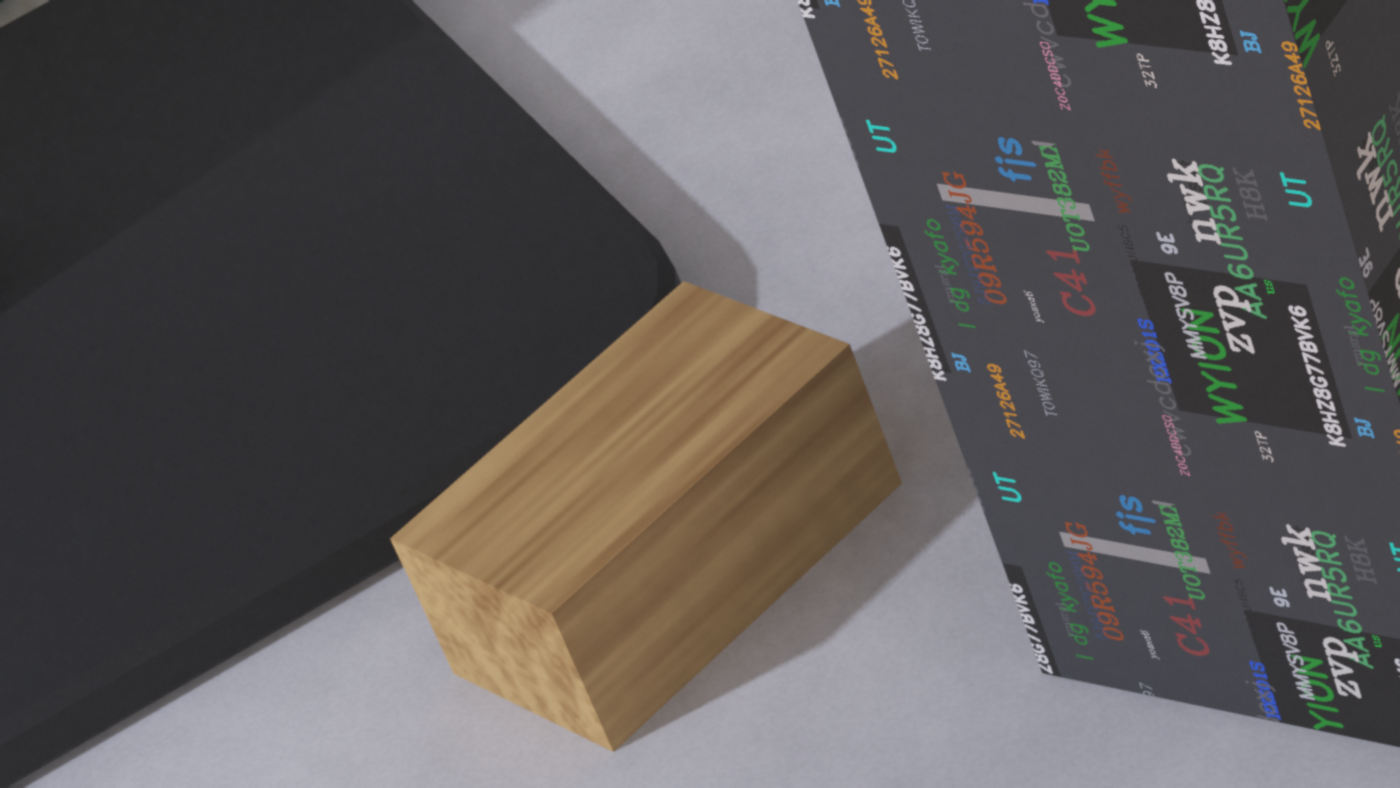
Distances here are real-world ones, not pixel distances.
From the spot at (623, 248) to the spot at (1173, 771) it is fourteen centimetres.
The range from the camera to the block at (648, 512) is fifty-eight centimetres.
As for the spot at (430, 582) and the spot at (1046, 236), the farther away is the spot at (430, 582).
